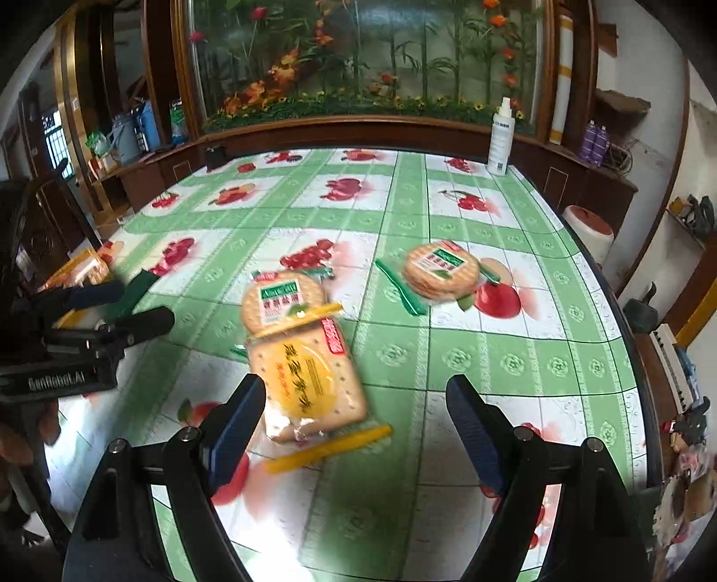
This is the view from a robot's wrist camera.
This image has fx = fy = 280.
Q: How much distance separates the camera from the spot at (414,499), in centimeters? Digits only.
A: 13.1
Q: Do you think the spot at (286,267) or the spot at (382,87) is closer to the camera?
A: spot at (286,267)
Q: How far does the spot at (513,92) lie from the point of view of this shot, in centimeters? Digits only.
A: 82.4
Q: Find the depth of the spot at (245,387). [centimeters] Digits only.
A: 9.8
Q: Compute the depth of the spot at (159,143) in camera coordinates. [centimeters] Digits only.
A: 108.9
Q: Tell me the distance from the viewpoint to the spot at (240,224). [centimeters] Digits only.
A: 35.3
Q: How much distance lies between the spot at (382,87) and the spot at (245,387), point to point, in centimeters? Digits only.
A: 131.0
